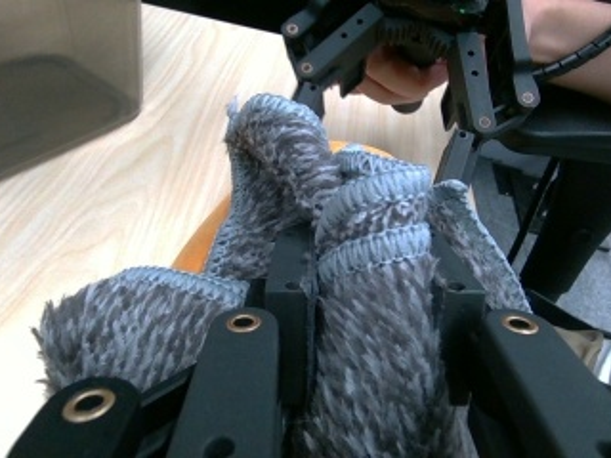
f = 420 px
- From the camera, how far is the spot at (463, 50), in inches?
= 7.0
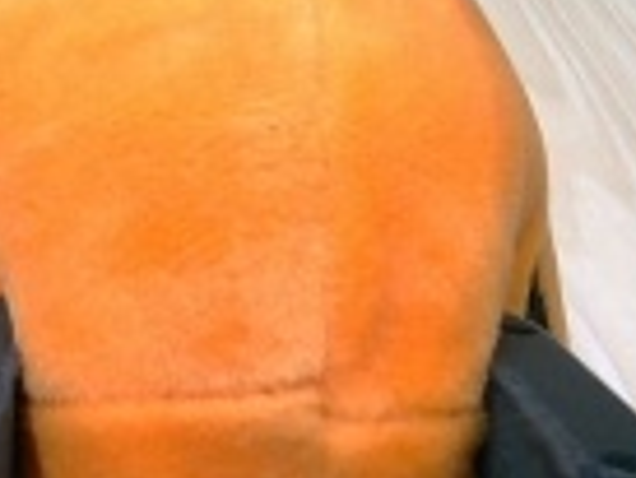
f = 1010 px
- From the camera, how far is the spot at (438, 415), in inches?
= 3.3
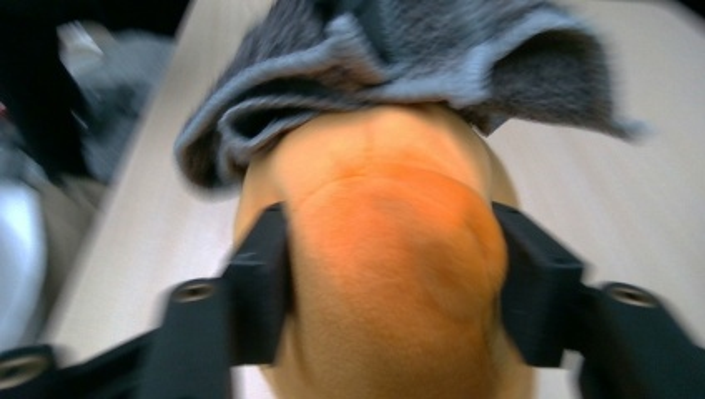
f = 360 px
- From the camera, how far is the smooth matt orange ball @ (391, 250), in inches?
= 2.8
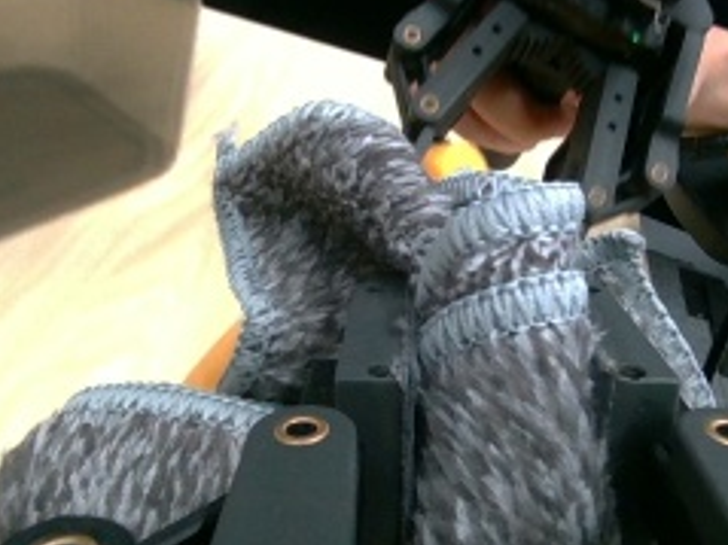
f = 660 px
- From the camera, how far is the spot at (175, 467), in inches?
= 3.4
